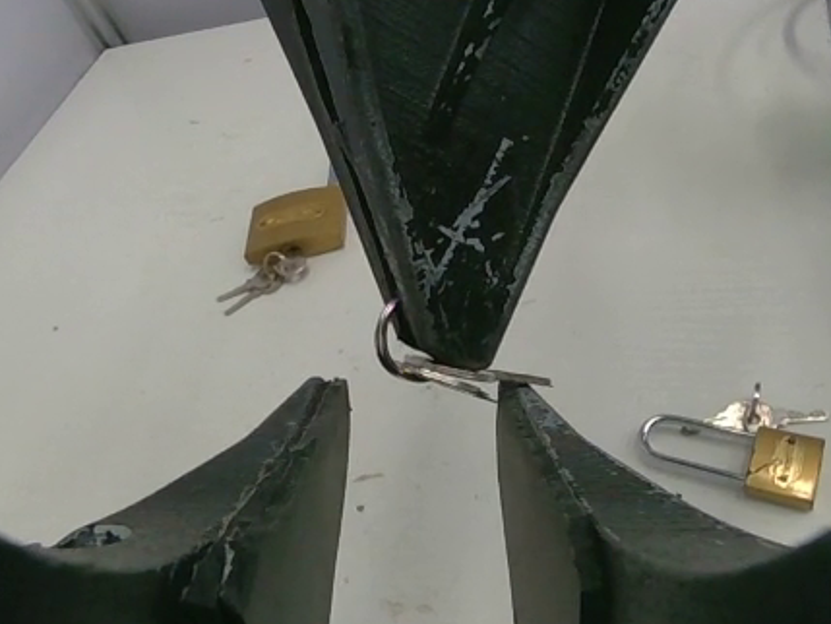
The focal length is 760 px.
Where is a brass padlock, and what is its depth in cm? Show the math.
Location: (787, 460)
Edge pixels: (642, 436), (818, 476)
Apparent size = sqrt((818 - 642)**2 + (476 - 436)**2) = 180 px
Physical size ~ 7.3 cm
Distance = focal length * physical size / apparent size = 760 * 7.3 / 180 = 30.8 cm
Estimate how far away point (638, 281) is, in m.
0.40
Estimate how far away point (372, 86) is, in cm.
10.9
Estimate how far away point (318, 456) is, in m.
0.11
